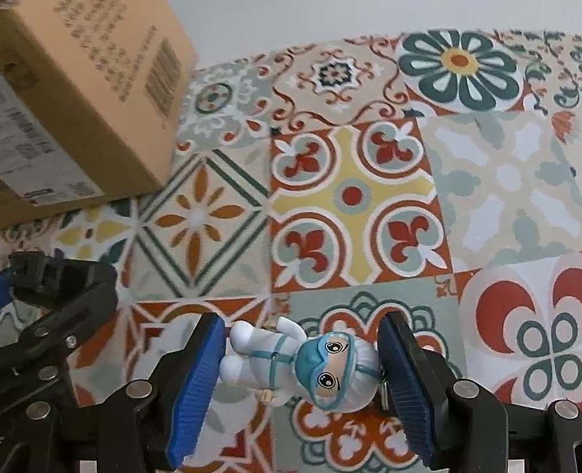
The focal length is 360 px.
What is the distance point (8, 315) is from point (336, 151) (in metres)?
0.286

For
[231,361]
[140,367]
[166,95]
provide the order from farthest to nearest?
[166,95]
[140,367]
[231,361]

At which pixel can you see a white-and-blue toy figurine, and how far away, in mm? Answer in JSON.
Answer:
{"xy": [305, 366], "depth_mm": 99}

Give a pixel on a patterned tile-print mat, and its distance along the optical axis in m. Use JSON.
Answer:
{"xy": [500, 177], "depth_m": 0.176}

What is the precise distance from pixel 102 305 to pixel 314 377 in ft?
0.343

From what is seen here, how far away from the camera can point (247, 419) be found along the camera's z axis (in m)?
0.159

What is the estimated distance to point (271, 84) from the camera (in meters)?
0.245

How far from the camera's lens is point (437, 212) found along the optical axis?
0.178 metres

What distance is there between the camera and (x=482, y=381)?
0.140 metres

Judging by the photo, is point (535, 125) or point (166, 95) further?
point (166, 95)

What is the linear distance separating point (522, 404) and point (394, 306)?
0.271ft

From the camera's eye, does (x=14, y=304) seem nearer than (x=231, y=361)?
No

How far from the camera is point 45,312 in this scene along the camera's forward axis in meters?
0.215

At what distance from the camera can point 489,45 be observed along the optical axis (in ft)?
0.714

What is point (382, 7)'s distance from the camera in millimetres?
260

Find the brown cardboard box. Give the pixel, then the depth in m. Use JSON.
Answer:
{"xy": [46, 84], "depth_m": 0.128}

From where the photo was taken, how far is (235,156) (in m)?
0.224

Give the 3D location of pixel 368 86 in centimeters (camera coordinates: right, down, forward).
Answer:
(5.2, -10.1, 22.3)

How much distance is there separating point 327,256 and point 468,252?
7.3 cm

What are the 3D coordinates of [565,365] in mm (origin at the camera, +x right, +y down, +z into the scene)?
(134, 65, 130)
